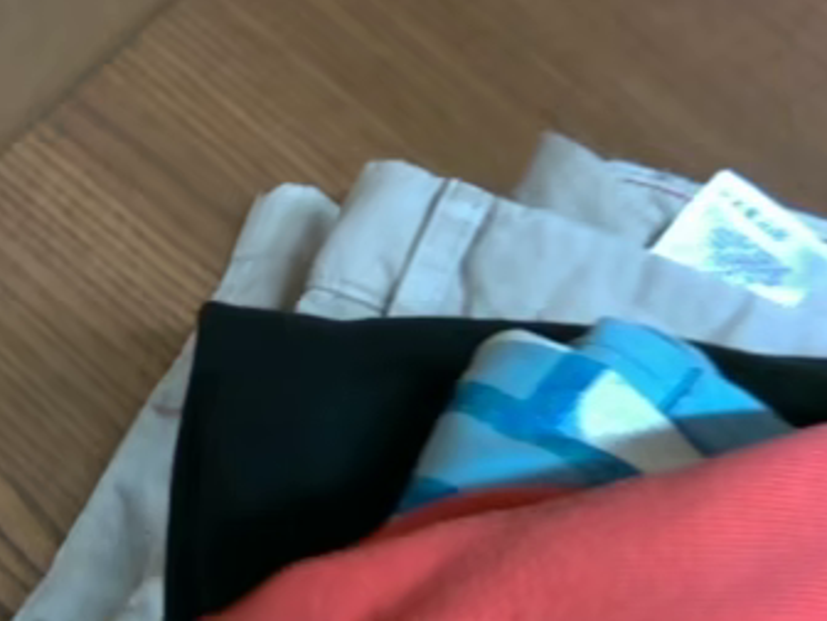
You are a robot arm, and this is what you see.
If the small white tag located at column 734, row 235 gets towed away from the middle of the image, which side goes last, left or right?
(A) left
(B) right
(A) left
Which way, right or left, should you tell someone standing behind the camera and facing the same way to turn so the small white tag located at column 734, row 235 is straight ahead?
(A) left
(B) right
(B) right
